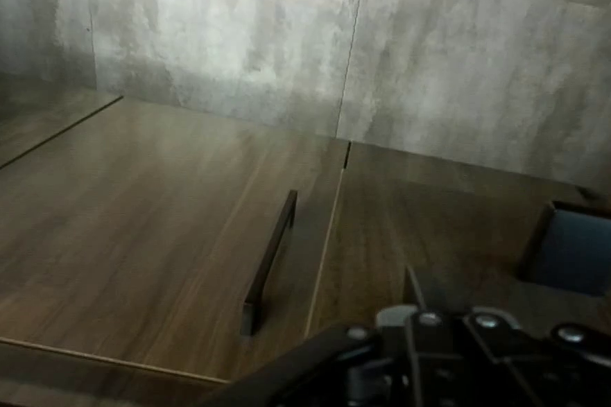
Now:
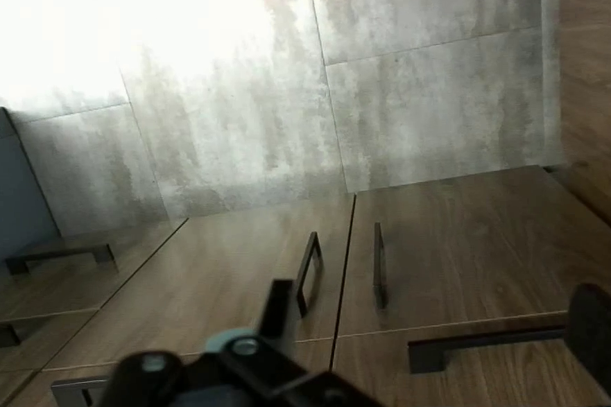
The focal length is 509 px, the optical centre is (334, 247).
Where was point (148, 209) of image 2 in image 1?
[70, 63]
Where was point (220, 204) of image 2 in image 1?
[170, 91]
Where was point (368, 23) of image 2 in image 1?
out of view
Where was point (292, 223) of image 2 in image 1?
[262, 157]
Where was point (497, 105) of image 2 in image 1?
[551, 94]
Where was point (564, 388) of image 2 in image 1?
out of view
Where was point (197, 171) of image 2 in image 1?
[152, 37]
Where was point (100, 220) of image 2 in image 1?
[1, 55]
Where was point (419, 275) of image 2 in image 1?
hidden
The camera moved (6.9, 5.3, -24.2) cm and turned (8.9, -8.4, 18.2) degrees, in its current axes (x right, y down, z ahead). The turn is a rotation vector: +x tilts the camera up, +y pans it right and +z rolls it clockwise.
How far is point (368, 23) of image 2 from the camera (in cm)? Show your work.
Same point in image 1: out of view, so can't triangulate
Depth by eye ≈ 106.4 cm
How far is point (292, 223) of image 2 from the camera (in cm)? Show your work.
Same point in image 1: (262, 157)
Lens distortion: small
Without the rotation = (262, 157) rotated by (-8.9, 8.4, -18.2) degrees = (325, 251)
Parallax in x = 325 − 292 = 33 px
Pixels from centre = 325 − 334 = -9 px
Depth = (focal length × move right − pixels from centre × move ahead) / parallax = (509 × 6.9 − (-9) × (-24.2)) / 33 = (3512.1 − 217.8) / 33 = 3294.3 / 33 = 99.8 cm
